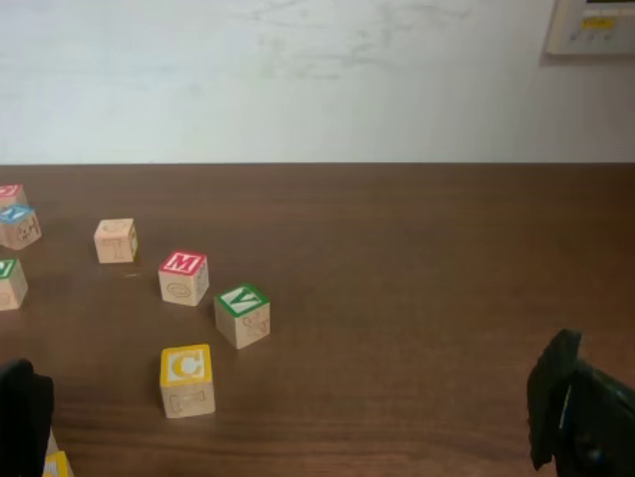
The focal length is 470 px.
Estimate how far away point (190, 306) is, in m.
0.379
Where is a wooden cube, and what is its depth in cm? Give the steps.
Pixel: (188, 398)
Edge pixels: (182, 346), (190, 415)
Span in the image = sqrt((190 - 182)^2 + (415 - 346)^2) = 69 px
Actual span: about 4.1 cm
Distance from the camera = focal length * actual span / span in the image = 470 * 4.1 / 69 = 27.9 cm
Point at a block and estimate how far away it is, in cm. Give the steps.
Pixel: (186, 270)
Edge pixels: (183, 252), (183, 303)
Span in the image = 303 - 252 = 51 px
Actual span: about 4.2 cm
Distance from the camera = focal length * actual span / span in the image = 470 * 4.2 / 51 = 38.7 cm
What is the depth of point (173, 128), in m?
0.606
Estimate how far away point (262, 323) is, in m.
0.339
